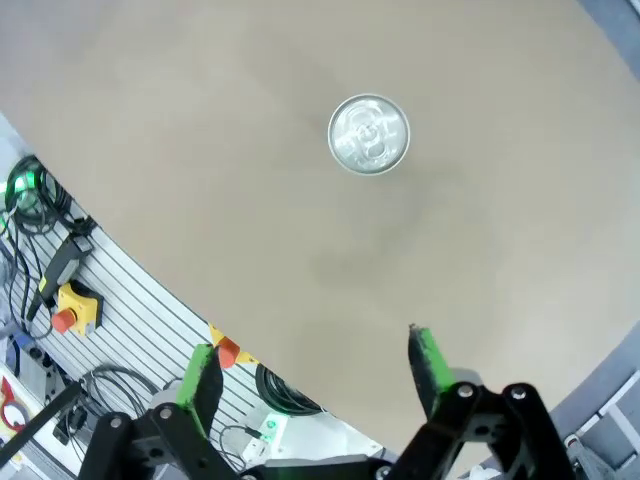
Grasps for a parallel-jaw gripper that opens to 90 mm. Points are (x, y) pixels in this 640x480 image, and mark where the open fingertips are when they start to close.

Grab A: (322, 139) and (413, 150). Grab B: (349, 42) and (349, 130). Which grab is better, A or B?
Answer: A

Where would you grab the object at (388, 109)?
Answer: [[339, 97], [398, 168]]

